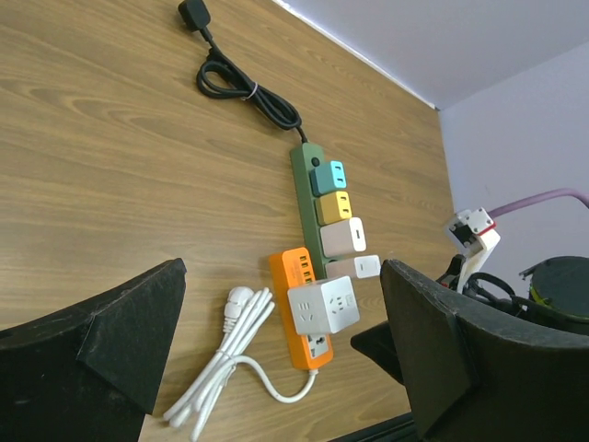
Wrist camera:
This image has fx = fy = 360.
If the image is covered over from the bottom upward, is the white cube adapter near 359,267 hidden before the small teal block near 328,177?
Yes.
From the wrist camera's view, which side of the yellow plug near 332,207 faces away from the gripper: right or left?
Right.
